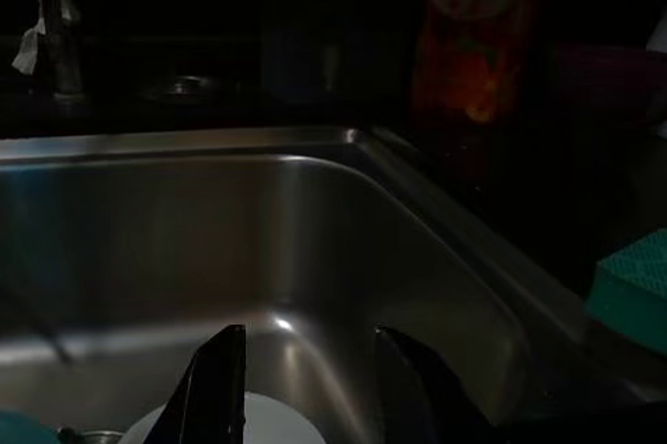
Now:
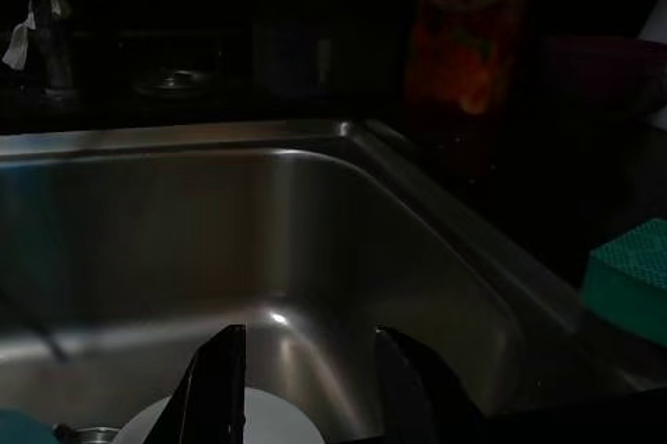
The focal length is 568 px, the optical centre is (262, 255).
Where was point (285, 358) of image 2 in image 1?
[289, 364]
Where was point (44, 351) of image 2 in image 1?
[49, 354]
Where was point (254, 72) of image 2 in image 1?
[262, 78]
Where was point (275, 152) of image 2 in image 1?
[281, 158]
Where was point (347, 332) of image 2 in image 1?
[352, 338]
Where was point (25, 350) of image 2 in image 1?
[31, 353]
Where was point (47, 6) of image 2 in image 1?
[57, 12]
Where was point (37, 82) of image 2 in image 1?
[46, 86]
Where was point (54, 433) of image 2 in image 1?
[58, 436]
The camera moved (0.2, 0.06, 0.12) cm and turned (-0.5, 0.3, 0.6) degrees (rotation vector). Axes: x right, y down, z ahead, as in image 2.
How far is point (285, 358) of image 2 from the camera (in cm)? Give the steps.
Match in image 1: (289, 364)
Lens distortion: small
Corrected for the turn = (289, 364) rotated by (0.5, -0.3, -0.6) degrees = (287, 359)
Shift in x = 287 - 285 = 2 px, too small to triangulate
Depth: about 52.3 cm
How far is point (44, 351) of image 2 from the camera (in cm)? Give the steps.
Match in image 1: (49, 354)
Lens distortion: small
Corrected for the turn = (49, 354) rotated by (0.5, -0.3, -0.6) degrees = (47, 351)
Shift in x = 47 - 44 = 3 px, too small to triangulate
Depth: about 52.0 cm
